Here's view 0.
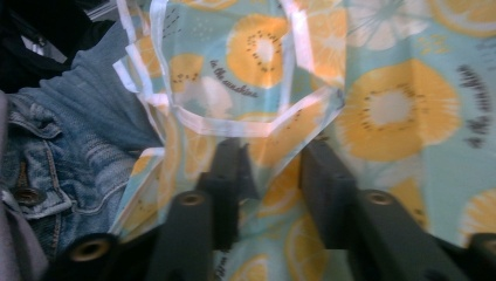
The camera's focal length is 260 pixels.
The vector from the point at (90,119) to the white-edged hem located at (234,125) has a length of 6.8 inches.
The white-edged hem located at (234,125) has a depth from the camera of 4.5 inches.
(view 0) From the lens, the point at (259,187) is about 3.8 inches away.
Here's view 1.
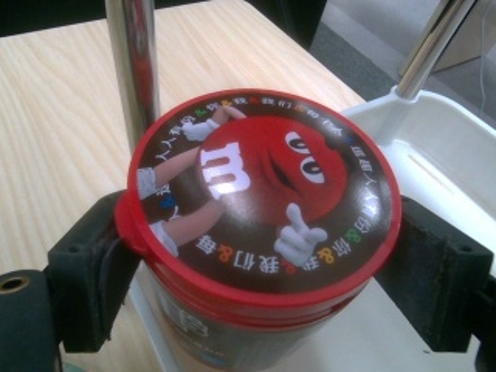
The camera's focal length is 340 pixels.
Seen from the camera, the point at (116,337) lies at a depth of 6.7 inches.
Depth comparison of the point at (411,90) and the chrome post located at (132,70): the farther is the point at (411,90).
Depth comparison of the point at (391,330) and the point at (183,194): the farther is the point at (391,330).
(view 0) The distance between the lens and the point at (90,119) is 8.8 inches.
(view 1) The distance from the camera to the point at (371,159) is 3.0 inches.
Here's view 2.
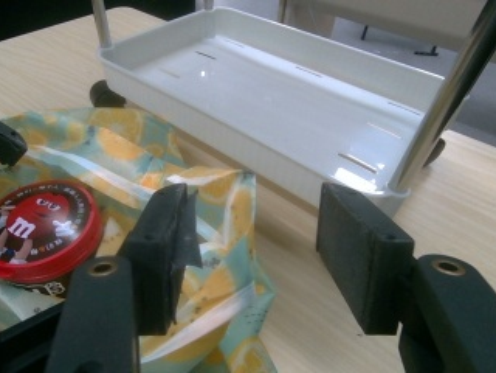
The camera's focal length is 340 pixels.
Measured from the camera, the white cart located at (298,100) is 14.4 inches away.
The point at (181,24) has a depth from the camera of 16.4 inches.
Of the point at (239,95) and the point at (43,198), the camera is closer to the point at (43,198).
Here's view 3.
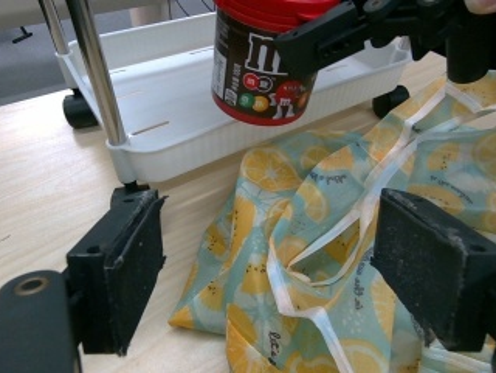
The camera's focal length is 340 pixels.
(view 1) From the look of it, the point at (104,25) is 13.6 inches from the camera.
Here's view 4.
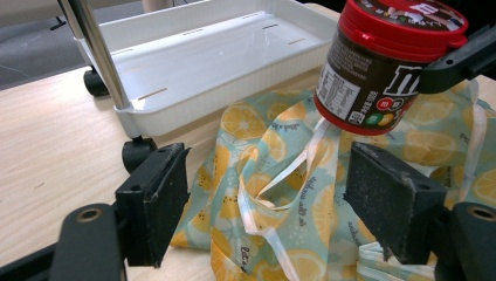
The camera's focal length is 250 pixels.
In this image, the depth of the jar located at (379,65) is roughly 5.4 inches.
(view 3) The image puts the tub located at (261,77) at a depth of 7.1 inches.
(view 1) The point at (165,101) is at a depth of 11.3 inches.
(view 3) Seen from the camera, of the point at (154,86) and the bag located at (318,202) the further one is the point at (154,86).
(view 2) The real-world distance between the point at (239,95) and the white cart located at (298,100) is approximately 2.5 inches.
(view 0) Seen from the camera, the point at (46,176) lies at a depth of 6.4 inches.
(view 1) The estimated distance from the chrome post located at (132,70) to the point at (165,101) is 8.0 inches.
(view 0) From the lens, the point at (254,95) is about 4.9 inches away.
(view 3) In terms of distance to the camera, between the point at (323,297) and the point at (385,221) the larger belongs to the point at (323,297).
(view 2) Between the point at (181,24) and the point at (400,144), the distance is 11.5 inches.
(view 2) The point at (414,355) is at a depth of 2.7 inches.
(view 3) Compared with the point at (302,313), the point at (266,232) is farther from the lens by 2.0 inches.
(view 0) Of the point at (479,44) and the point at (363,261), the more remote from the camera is the point at (479,44).
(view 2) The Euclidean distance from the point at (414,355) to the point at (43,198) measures 8.0 inches.
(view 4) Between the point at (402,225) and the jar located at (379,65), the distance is 4.0 inches.
